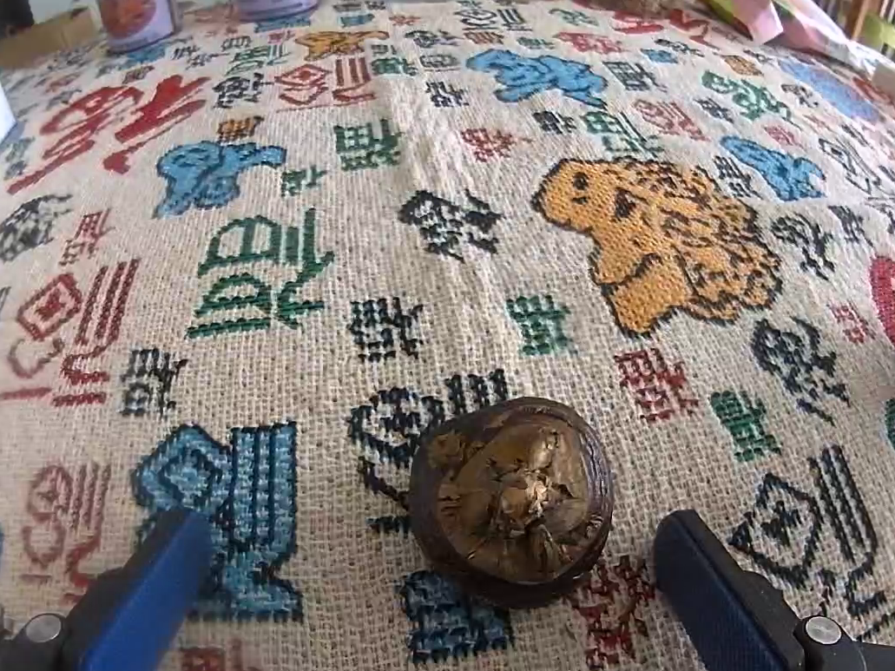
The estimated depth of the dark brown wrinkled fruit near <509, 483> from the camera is 9.1 cm.
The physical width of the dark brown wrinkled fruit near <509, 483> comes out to 3.9 cm.
